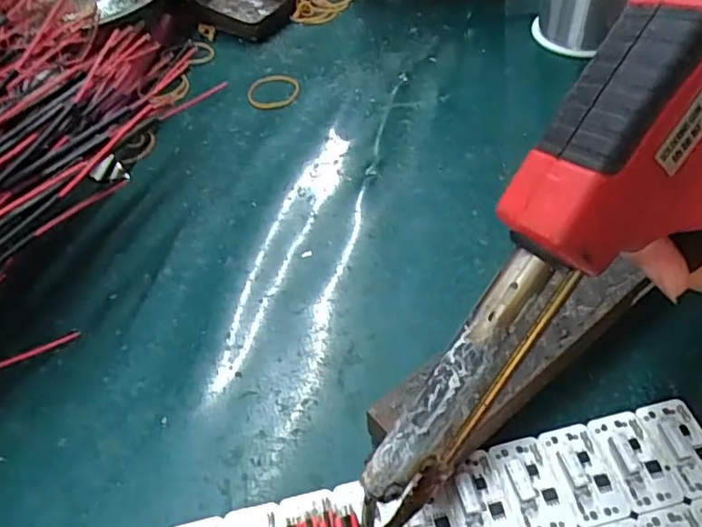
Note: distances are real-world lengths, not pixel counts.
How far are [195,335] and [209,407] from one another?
38 millimetres

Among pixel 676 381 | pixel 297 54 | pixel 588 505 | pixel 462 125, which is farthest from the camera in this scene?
pixel 297 54

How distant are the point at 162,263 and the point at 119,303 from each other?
29 millimetres

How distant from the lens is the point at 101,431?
0.23 m

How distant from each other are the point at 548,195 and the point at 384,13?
0.34 meters

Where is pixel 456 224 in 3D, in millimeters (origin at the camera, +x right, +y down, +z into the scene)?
(53, -20, 294)

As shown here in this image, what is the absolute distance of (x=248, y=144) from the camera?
1.147ft

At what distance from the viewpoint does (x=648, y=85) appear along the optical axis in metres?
0.14

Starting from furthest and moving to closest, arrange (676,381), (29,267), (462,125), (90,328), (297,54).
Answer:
(297,54)
(462,125)
(29,267)
(90,328)
(676,381)

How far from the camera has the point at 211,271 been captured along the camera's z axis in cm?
28.6

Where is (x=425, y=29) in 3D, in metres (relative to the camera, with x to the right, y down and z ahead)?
(0.055, -0.174, 0.430)

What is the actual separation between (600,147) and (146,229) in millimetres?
239

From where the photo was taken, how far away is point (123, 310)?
10.76 inches

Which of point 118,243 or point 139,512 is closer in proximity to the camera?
point 139,512

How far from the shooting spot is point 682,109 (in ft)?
0.46

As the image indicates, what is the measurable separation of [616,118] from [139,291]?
223 millimetres

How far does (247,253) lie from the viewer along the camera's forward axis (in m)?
0.29

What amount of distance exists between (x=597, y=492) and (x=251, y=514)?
4.83 inches

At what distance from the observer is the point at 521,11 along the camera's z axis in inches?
16.63

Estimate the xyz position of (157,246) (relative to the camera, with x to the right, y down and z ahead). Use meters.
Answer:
(-0.100, -0.009, 0.300)

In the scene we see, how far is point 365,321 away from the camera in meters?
0.26

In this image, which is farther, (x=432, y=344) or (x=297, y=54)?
(x=297, y=54)

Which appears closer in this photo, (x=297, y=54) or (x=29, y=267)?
(x=29, y=267)
